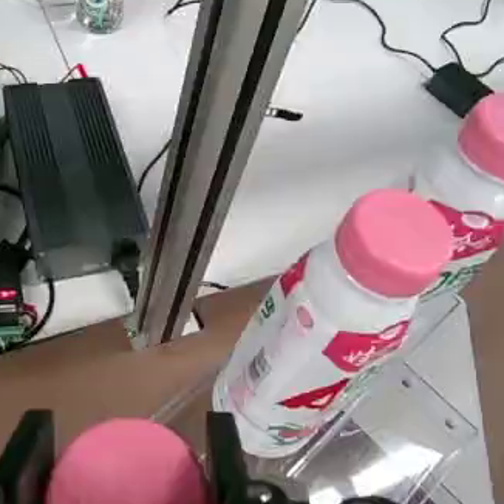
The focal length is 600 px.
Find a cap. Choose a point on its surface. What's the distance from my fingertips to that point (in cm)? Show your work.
Where the fingertips would meet: pixel (131, 441), depth ≈ 15.6 cm
Cap: pixel (393, 237), depth ≈ 22.2 cm
Ahead = object depth - fingertip depth = 22.2 - 15.6 = 6.6 cm
Right of the fingertips ≈ 9.3 cm
Down from the fingertips ≈ -5.4 cm
Straight-line distance = √(ahead² + right² + down²) = √(6.6² + 9.3² + (-5.4)²) = 12.6 cm
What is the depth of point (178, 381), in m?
0.58
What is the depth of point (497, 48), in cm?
100.0
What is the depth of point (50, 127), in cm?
69.2
